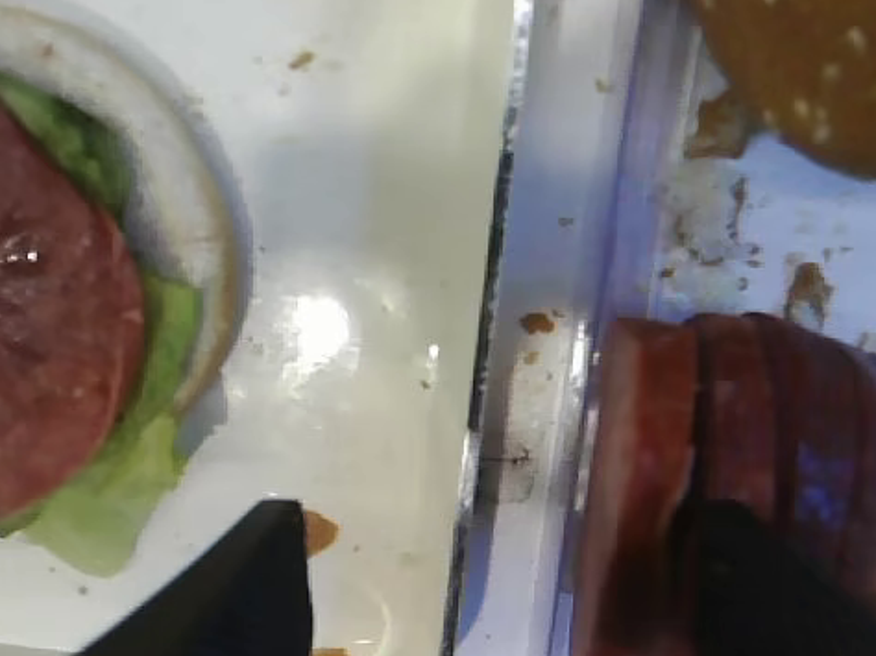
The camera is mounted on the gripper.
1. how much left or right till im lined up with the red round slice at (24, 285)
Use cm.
left by 8.2 centimetres
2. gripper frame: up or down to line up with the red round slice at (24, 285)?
up
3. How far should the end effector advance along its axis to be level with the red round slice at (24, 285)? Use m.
about 0.050 metres
